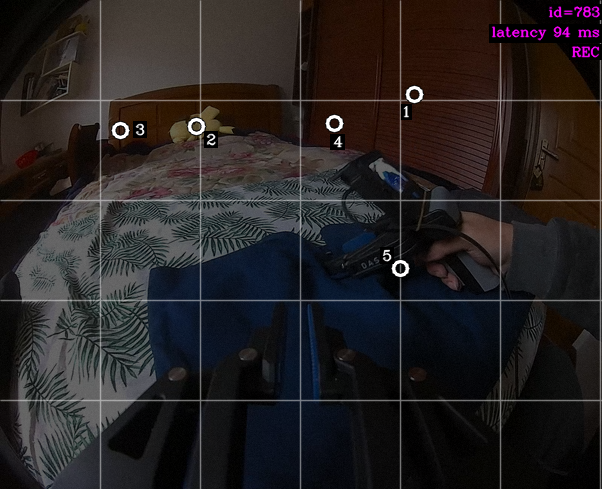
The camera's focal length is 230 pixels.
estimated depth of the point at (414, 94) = 0.802 m.
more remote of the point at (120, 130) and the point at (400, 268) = The point at (120, 130).
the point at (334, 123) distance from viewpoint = 1.377 m.
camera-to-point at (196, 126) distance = 1.362 m.
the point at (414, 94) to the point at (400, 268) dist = 1.012 m.
